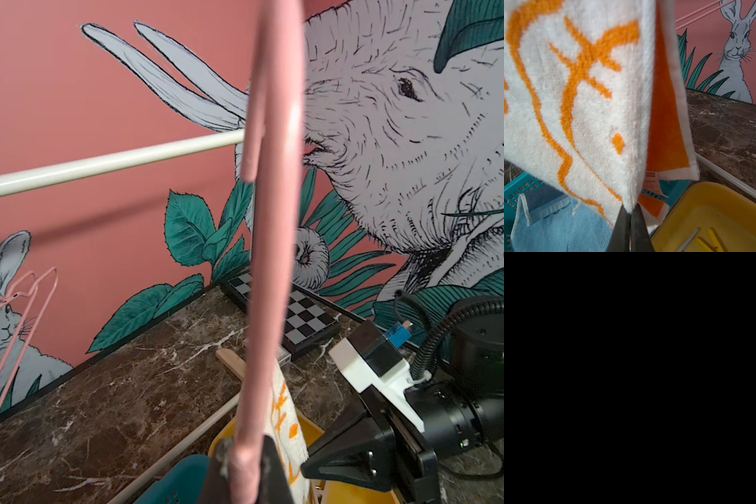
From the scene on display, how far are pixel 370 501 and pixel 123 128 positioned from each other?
0.692m

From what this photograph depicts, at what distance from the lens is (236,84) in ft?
2.589

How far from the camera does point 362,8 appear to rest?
688mm

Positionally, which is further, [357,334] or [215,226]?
[215,226]

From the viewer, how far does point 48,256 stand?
57.4 cm

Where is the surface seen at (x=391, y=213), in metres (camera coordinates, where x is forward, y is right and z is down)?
(0.769, 0.309, -0.080)

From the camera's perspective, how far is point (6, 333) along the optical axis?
0.552 meters

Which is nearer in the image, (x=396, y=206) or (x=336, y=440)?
(x=336, y=440)

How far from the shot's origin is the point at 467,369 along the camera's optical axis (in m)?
0.282

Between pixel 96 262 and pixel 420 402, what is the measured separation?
586 mm

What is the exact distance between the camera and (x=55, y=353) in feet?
2.089

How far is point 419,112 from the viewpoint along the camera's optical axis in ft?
2.210

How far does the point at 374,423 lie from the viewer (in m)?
0.294

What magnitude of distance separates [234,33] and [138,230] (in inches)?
17.74

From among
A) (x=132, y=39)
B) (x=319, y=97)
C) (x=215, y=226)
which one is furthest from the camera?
(x=215, y=226)

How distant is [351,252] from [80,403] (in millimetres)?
677

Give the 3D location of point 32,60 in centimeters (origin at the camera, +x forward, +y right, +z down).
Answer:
(47.7, -31.8, -25.9)

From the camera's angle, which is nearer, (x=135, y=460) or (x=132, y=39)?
(x=135, y=460)

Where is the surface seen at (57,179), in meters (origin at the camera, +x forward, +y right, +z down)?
(0.247, -0.147, -0.050)

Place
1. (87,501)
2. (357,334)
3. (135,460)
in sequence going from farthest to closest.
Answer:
(135,460)
(87,501)
(357,334)

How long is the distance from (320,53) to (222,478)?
0.858 meters

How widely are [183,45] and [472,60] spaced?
1.689ft

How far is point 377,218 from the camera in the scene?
794mm
